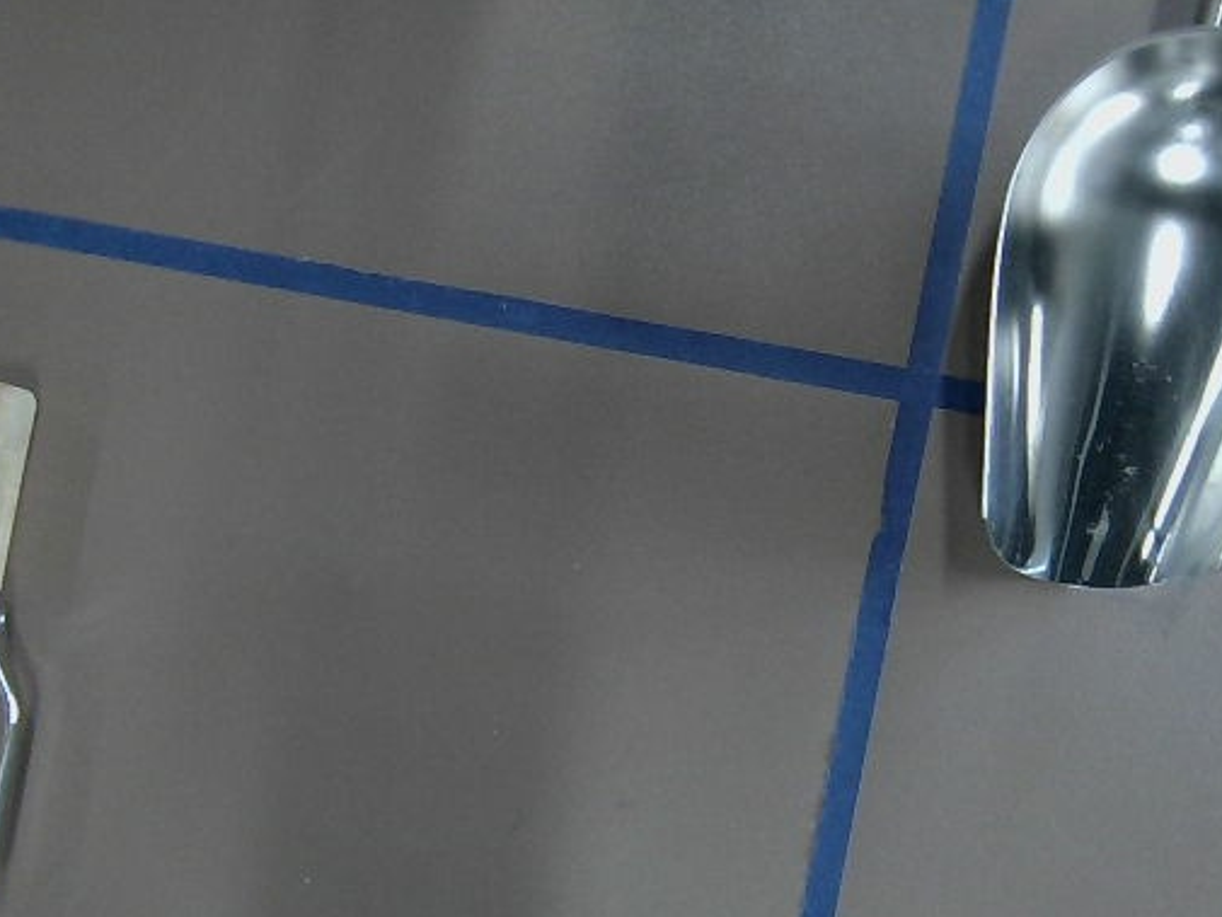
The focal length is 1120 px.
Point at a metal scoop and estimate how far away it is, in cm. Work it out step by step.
Position in the image: (1179, 272)
Edge pixels: (1164, 578), (1190, 30)
Span in pixels = √((1190 − 1164)² + (578 − 30)²) = 549 px
Real span ≈ 14.5 cm
Distance = focal length × real span / span in pixels = 1120 × 14.5 / 549 = 29.6 cm
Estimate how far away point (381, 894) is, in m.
0.34
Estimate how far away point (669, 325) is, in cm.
33.8
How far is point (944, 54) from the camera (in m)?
0.34
